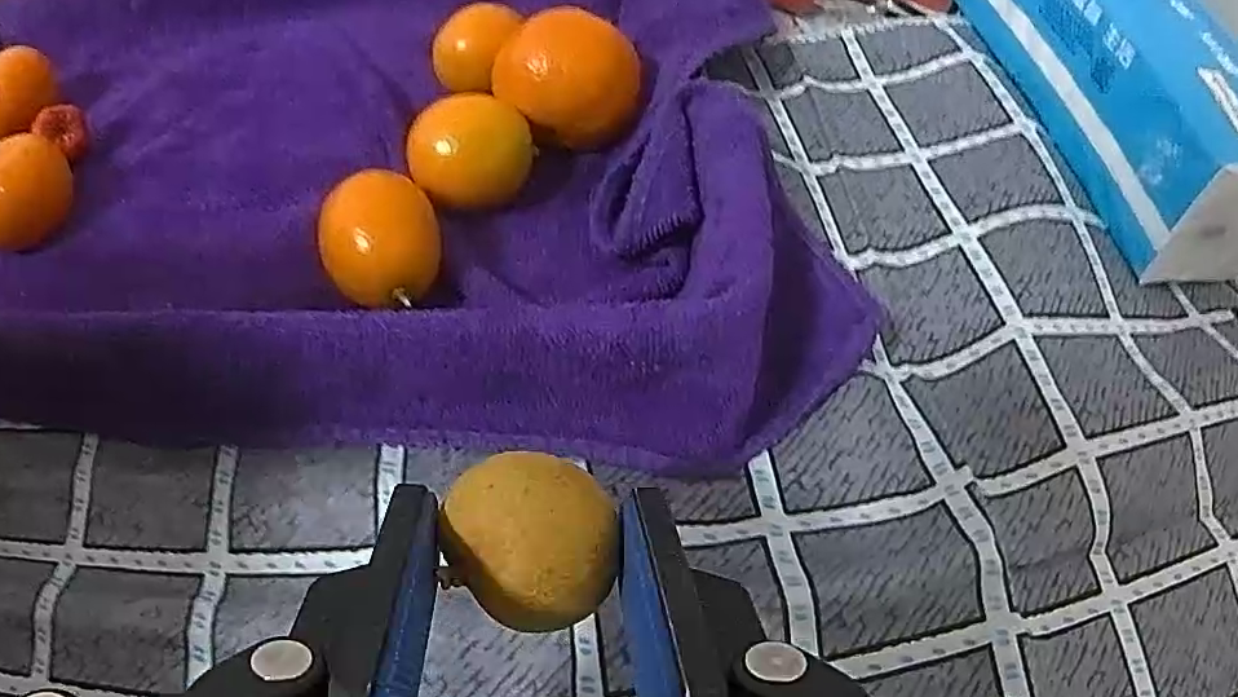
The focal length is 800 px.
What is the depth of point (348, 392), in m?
0.17
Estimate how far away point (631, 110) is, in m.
0.22
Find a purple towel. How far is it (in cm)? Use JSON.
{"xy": [645, 312], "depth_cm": 15.7}
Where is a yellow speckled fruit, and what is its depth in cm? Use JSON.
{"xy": [530, 528], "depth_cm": 10.6}
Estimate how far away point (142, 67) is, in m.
0.29
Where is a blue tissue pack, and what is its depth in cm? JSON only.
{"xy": [1184, 142], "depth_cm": 16.1}
